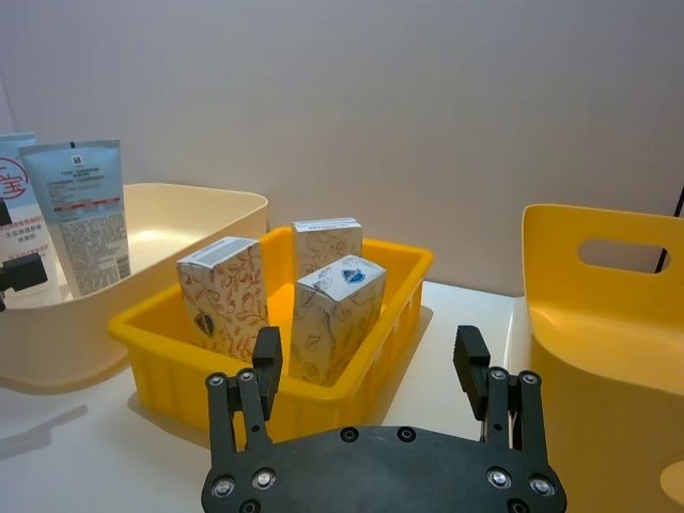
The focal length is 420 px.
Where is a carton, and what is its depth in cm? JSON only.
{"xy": [338, 299], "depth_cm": 26.1}
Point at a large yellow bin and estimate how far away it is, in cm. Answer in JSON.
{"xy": [606, 325], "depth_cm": 43.1}
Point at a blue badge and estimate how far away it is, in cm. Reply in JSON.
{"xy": [353, 275], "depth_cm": 28.6}
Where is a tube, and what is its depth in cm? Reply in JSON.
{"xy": [75, 176], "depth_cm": 35.4}
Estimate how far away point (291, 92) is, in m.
0.509
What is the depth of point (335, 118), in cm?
50.0
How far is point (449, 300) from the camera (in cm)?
48.1
